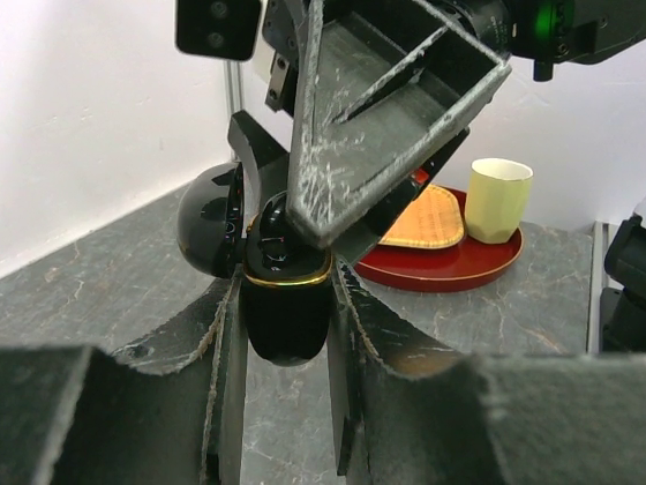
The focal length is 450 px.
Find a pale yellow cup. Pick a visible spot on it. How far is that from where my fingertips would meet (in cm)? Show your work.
Where the fingertips would meet: at (291, 266), depth ≈ 14.9 cm
Pale yellow cup: at (498, 195), depth ≈ 62.7 cm
Forward = object depth - fingertip depth = 62.7 - 14.9 = 47.8 cm
Right of the fingertips ≈ 28.4 cm
Down from the fingertips ≈ -3.9 cm
Straight-line distance = √(forward² + right² + down²) = √(47.8² + 28.4² + (-3.9)²) = 55.7 cm
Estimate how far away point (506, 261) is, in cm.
62.7
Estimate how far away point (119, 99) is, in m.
0.772
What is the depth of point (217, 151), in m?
1.021
